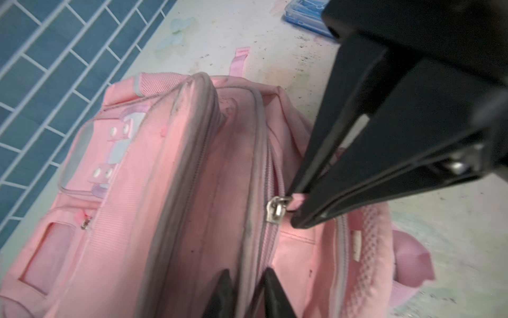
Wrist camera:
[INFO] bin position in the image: no bin in view
